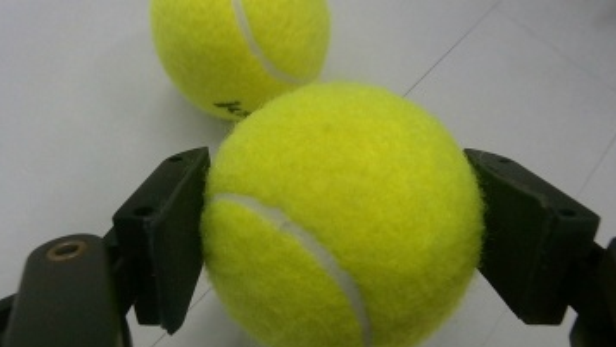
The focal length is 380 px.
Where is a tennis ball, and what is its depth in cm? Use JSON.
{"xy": [342, 218], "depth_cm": 7.5}
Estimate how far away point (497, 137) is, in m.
0.18
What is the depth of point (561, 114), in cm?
19.0
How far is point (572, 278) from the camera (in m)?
0.08
